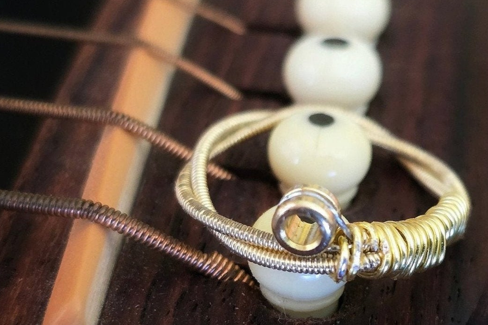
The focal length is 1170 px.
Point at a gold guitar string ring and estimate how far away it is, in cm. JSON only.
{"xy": [342, 236], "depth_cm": 8.4}
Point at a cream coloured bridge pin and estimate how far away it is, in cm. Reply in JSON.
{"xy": [296, 285], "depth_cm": 8.7}
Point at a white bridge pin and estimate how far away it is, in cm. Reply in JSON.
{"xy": [320, 153], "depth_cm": 9.4}
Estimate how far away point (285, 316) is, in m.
0.09
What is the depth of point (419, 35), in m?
0.13
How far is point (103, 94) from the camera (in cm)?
11.5
